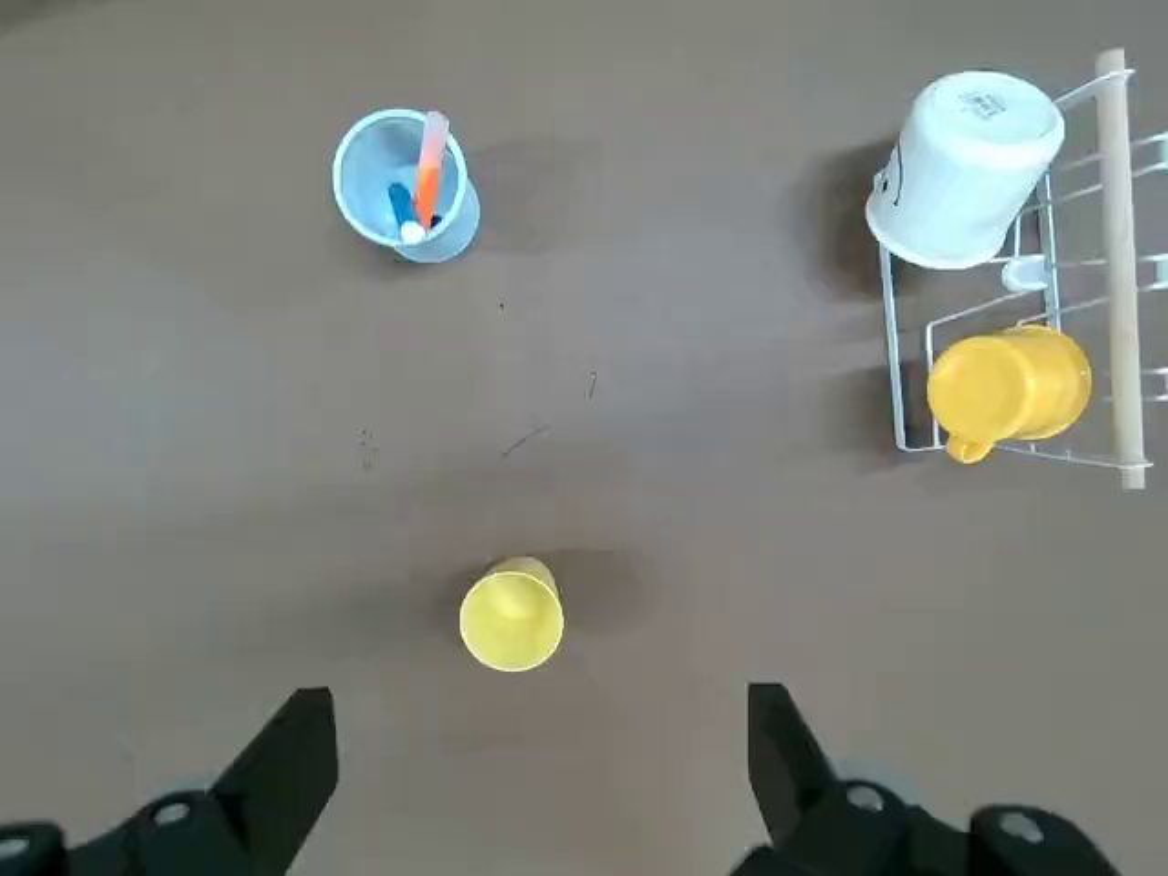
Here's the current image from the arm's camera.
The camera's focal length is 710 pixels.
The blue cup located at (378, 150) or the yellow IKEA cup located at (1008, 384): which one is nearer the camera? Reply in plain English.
Of the blue cup located at (378, 150) and the yellow IKEA cup located at (1008, 384), the lower depth value goes to the yellow IKEA cup.

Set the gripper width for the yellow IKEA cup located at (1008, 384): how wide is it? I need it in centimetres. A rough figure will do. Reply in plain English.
From the image, the width of the yellow IKEA cup located at (1008, 384) is estimated at 7 cm.

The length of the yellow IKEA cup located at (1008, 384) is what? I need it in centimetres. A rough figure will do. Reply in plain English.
Based on the photo, the length of the yellow IKEA cup located at (1008, 384) is estimated at 10 cm.

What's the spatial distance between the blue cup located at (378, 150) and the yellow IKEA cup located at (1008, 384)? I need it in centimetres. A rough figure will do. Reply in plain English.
Measured point to point, the blue cup located at (378, 150) and the yellow IKEA cup located at (1008, 384) are 44 cm apart.

